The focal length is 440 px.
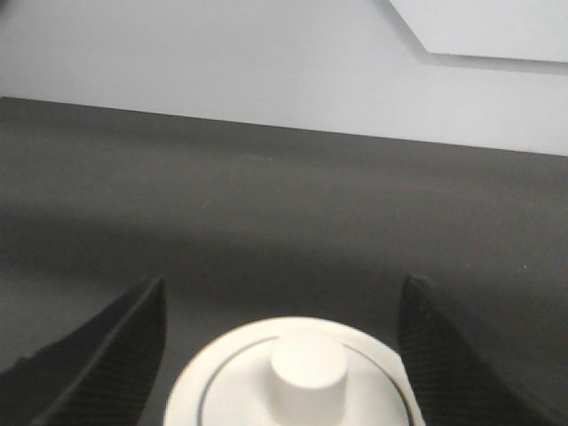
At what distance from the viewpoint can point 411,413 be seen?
126 millimetres

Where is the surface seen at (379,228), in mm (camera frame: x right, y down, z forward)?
(86, 26, 409)

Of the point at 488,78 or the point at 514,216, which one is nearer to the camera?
the point at 514,216

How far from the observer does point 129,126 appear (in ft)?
2.199

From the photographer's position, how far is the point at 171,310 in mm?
288

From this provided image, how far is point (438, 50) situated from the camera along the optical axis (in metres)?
0.593

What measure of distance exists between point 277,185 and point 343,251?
148mm

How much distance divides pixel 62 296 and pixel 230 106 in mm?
477

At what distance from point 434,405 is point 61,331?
0.786ft

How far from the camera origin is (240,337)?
15.0cm

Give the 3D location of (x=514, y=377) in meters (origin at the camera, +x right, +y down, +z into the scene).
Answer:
(0.037, 0.029, 0.072)

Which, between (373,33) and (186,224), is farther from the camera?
(373,33)

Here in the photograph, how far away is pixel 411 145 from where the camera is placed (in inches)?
25.65

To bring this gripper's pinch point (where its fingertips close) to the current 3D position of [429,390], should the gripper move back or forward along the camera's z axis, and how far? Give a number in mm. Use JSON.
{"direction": "back", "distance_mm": 19}

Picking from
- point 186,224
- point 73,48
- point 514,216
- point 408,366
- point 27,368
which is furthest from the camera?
point 73,48

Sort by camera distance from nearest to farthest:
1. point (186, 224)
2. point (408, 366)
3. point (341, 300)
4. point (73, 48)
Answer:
point (408, 366)
point (341, 300)
point (186, 224)
point (73, 48)

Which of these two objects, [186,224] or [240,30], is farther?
[240,30]

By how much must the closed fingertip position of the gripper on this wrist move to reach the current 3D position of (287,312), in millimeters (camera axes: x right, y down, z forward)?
(0, 44, 171)

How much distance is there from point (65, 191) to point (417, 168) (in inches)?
16.22

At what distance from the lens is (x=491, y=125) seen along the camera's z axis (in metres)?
0.642

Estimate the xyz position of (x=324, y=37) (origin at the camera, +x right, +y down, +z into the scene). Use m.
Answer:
(0.053, -0.236, 0.631)

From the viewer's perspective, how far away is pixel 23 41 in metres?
0.739

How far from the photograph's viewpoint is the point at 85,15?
0.694 metres

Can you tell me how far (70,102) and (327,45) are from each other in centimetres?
46.6

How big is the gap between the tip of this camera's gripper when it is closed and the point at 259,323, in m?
0.039

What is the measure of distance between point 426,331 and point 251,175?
42.3 centimetres

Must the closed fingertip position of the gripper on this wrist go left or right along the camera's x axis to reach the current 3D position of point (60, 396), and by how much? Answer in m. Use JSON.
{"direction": "left", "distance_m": 0.033}
